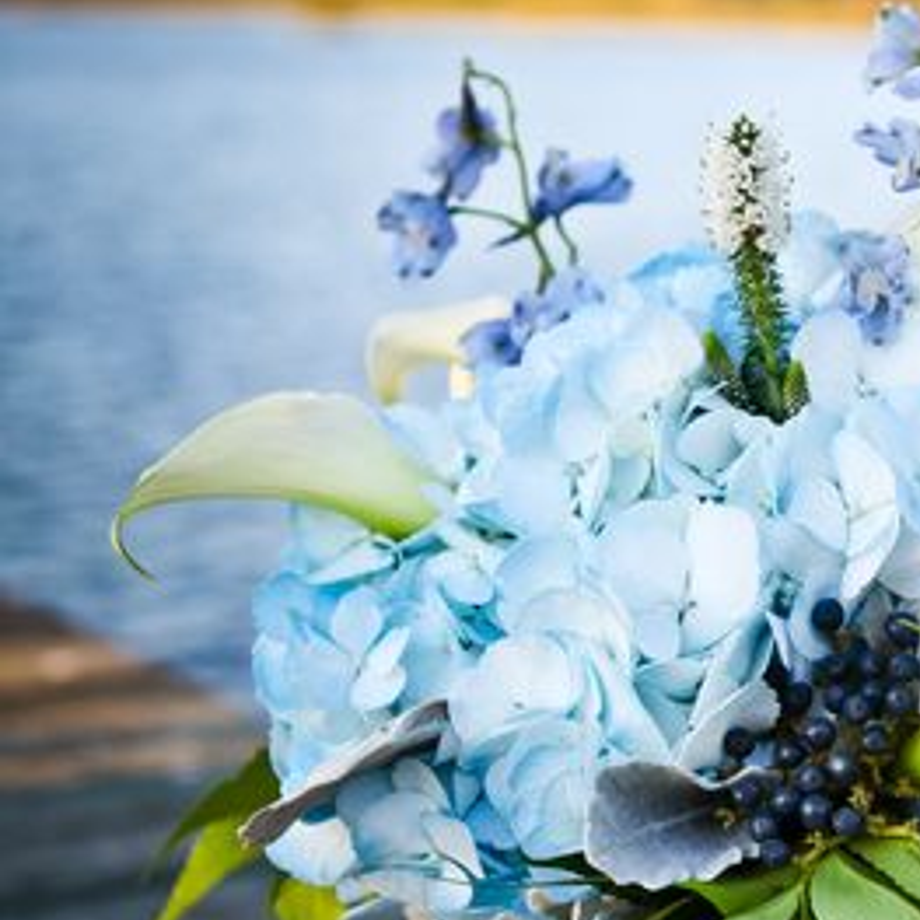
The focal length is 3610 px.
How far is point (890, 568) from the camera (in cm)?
80.1
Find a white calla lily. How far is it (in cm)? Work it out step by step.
Position in the image: (292, 463)
Edge pixels: (138, 477), (428, 473)
Size in the image = √((428 - 138)² + (477 - 473)²) = 290 px
Physical size ≈ 6.9 cm
Distance from the camera = focal length × physical size / size in the image = 3610 × 6.9 / 290 = 85.9 cm
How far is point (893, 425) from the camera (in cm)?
80.3
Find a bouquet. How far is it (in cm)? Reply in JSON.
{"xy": [862, 743], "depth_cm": 79.3}
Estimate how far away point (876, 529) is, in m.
0.786
